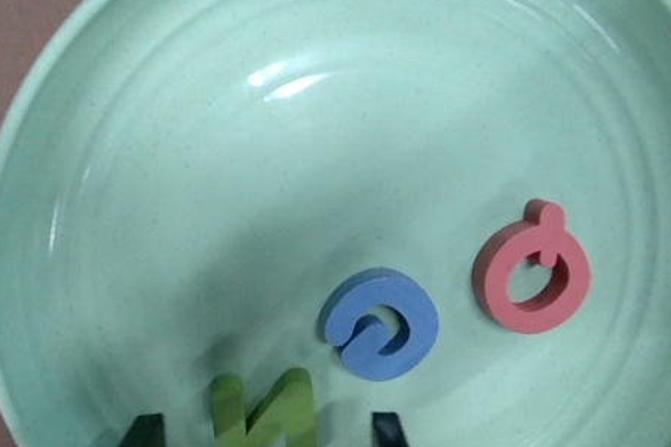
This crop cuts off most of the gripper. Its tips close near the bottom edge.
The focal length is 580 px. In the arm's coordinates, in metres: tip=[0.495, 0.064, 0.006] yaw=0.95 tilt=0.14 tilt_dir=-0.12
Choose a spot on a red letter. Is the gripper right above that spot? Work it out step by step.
Red letter: at (533, 275)
Spot straight below the gripper: (266, 432)
Gap right in the image ≈ 0.080 m
Gap up in the image ≈ 0.043 m
Image right, in the arm's axes = (cos(yaw), sin(yaw)) = (cos(0.95), sin(0.95)) = (0.582, 0.813)
Image up, in the arm's axes = (-sin(yaw), cos(yaw)) = (-0.813, 0.582)
Move = gap right * image right + gap up * image up = 0.080 * (0.582, 0.813) + 0.043 * (-0.813, 0.582) = (0.012, 0.090) m
New position = tip + move = (0.495, 0.064) + (0.012, 0.090) = (0.507, 0.154) m
Distance to move = sqrt(0.012^2 + 0.090^2) = 0.091 m
Lined up (within 0.02 m)? 0.091 >= 0.02, so no
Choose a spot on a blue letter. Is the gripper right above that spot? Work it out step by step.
Blue letter: at (377, 322)
Spot straight below the gripper: (266, 432)
Gap right in the image ≈ 0.033 m
Gap up in the image ≈ 0.033 m
Image right, in the arm's axes = (cos(yaw), sin(yaw)) = (cos(0.95), sin(0.95)) = (0.582, 0.813)
Image up, in the arm's axes = (-sin(yaw), cos(yaw)) = (-0.813, 0.582)
Move = gap right * image right + gap up * image up = 0.033 * (0.582, 0.813) + 0.033 * (-0.813, 0.582) = (-0.008, 0.046) m
New position = tip + move = (0.495, 0.064) + (-0.008, 0.046) = (0.487, 0.110) m
Distance to move = sqrt((-0.008)^2 + 0.046^2) = 0.047 m
Lined up (within 0.02 m)? 0.047 >= 0.02, so no
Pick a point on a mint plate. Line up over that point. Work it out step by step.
Mint plate: at (122, 167)
Spot straight below the gripper: (266, 432)
Gap right in the image ≈ -0.034 m
Gap up in the image ≈ 0.077 m
Image right, in the arm's axes = (cos(yaw), sin(yaw)) = (cos(0.95), sin(0.95)) = (0.582, 0.813)
Image up, in the arm's axes = (-sin(yaw), cos(yaw)) = (-0.813, 0.582)
Move = gap right * image right + gap up * image up = -0.034 * (0.582, 0.813) + 0.077 * (-0.813, 0.582) = (-0.082, 0.017) m
New position = tip + move = (0.495, 0.064) + (-0.082, 0.017) = (0.413, 0.081) m
Distance to move = sqrt((-0.082)^2 + 0.017^2) = 0.084 m
Lined up to begin with (within 0.02 m)? 0.084 >= 0.02, so no
